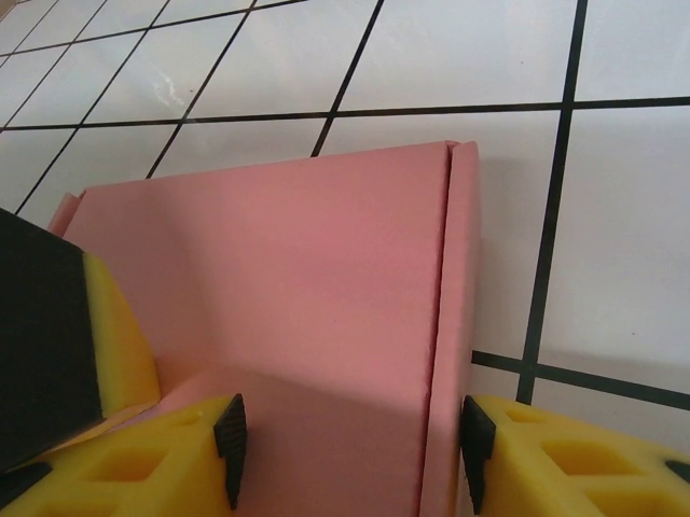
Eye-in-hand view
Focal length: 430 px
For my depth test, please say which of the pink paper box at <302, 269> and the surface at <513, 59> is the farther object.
The surface at <513, 59>
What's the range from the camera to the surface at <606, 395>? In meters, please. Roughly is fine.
~0.11 m
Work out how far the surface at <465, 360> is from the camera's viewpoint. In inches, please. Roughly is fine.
~4 in
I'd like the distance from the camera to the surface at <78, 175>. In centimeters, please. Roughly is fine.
~26 cm
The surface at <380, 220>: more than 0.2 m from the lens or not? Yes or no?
No
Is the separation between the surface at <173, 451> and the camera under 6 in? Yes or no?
Yes
